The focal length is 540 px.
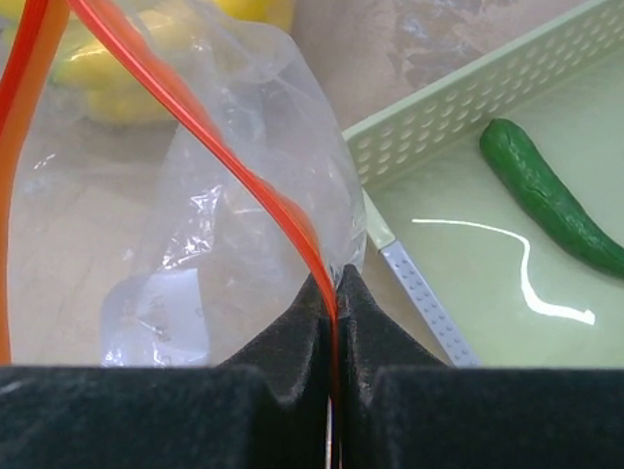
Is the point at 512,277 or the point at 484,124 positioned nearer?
the point at 512,277

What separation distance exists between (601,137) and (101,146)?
35.2cm

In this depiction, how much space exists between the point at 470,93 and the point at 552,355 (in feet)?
0.545

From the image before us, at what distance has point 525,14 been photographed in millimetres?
402

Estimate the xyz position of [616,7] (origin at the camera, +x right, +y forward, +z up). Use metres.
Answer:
(0.193, 0.323, 0.144)

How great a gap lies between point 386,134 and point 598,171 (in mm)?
166

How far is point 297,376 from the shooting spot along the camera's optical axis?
0.246 feet

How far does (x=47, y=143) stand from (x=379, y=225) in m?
0.257

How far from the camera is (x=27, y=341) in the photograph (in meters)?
0.340

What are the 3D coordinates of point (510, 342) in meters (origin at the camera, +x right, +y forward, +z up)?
(0.122, 0.324, -0.066)

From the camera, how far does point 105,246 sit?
0.357 m

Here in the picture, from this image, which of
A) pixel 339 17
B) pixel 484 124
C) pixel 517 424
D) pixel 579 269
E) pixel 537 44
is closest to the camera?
pixel 517 424

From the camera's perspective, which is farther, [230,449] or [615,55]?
[615,55]

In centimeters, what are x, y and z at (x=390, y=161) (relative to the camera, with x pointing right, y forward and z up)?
(4.9, 33.2, 4.6)

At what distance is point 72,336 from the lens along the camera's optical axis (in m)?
0.340

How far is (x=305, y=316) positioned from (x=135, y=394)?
0.229 feet

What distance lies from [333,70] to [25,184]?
0.756 ft

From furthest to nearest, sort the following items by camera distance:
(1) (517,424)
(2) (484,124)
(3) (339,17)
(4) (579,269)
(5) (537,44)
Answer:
(3) (339,17)
(2) (484,124)
(4) (579,269)
(5) (537,44)
(1) (517,424)

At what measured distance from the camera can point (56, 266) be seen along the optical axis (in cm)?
35.4

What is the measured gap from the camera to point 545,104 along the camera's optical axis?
37.3cm

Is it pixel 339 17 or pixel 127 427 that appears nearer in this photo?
pixel 127 427

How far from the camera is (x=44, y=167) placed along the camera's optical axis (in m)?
0.377

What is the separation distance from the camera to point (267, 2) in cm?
31.4
